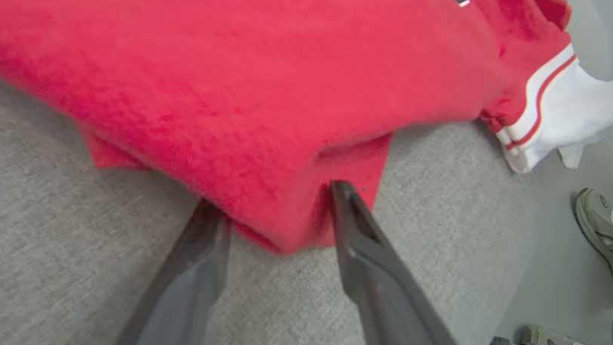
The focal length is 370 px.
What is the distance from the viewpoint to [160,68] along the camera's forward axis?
0.089 metres

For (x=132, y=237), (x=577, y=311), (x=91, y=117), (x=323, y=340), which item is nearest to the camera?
(x=91, y=117)

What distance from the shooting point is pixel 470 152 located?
19.8 centimetres

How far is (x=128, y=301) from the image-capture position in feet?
0.334

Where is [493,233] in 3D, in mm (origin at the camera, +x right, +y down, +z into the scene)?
(91, 29, 184)

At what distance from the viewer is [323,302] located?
13.1 cm

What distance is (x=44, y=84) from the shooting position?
8.1 cm

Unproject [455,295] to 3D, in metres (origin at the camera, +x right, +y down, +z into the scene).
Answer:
(0.063, 0.052, 0.160)

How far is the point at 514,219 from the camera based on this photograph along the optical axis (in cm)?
19.6

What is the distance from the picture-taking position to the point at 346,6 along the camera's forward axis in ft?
0.427

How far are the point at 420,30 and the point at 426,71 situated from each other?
1.6cm

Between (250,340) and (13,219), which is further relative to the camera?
(250,340)

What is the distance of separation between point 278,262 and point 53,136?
0.080 m

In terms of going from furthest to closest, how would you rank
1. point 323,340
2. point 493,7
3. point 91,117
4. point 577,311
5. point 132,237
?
1. point 577,311
2. point 493,7
3. point 323,340
4. point 132,237
5. point 91,117

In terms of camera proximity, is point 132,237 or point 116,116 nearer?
point 116,116

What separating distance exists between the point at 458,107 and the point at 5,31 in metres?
0.154

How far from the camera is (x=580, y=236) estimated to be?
2.842ft

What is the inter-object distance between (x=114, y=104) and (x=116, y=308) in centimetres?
5.6

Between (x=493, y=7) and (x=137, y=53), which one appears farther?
(x=493, y=7)

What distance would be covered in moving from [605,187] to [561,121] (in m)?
1.026

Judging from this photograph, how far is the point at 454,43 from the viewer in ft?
0.517

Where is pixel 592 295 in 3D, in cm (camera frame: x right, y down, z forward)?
(61.7, 26.6, 81.5)

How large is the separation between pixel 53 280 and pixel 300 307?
74mm
